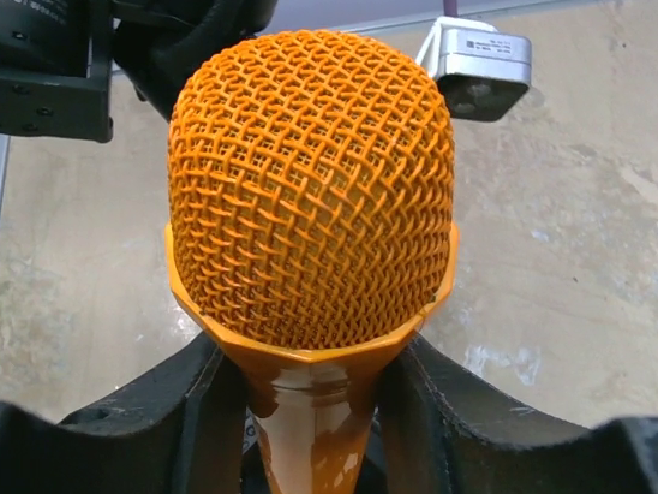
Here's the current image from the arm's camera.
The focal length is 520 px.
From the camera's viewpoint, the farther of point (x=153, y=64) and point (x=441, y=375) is point (x=153, y=64).
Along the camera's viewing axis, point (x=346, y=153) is 7.9 centimeters out.
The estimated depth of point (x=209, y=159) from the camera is 8.2 centimeters.
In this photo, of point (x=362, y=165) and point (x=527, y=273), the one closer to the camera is point (x=362, y=165).
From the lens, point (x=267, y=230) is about 8.1 centimeters away.
